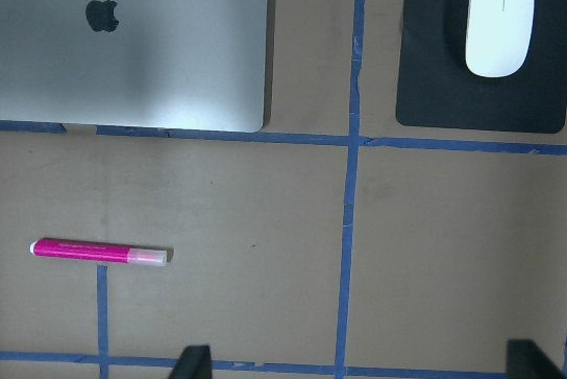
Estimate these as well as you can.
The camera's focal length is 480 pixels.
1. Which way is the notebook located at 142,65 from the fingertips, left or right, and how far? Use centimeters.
left: 18 centimeters
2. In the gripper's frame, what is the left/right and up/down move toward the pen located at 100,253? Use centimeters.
left: 23 centimeters / down: 5 centimeters
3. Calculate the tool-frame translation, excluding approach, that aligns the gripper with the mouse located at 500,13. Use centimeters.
right: 15 centimeters / up: 18 centimeters
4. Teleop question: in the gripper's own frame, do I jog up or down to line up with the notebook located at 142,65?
up
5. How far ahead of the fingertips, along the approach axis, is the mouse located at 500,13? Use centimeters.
30 centimeters
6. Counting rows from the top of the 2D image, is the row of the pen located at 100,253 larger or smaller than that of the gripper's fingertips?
smaller
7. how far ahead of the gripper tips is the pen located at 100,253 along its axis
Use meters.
0.32 meters
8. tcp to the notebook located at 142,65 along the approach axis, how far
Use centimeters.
31 centimeters
